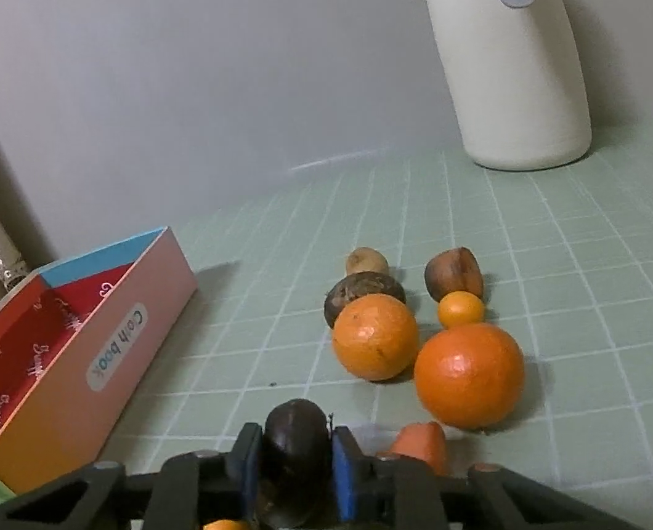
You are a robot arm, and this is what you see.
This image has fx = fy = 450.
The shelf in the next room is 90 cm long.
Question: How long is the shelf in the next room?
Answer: The shelf in the next room is 90 cm long.

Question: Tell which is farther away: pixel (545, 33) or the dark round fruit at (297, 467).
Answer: pixel (545, 33)

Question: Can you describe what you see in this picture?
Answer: My gripper is over a green surface with a grid of pale lines, where oranges, nuts and other small items lie near an open box, with a white container at the back.

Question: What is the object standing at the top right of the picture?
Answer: A white container

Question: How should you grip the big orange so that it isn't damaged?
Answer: Close the gripper gently around its sides and stop squeezing once it is held securely.

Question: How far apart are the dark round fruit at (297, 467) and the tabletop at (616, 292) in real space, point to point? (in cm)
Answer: 18.8

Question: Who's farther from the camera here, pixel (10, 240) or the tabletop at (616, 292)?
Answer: pixel (10, 240)

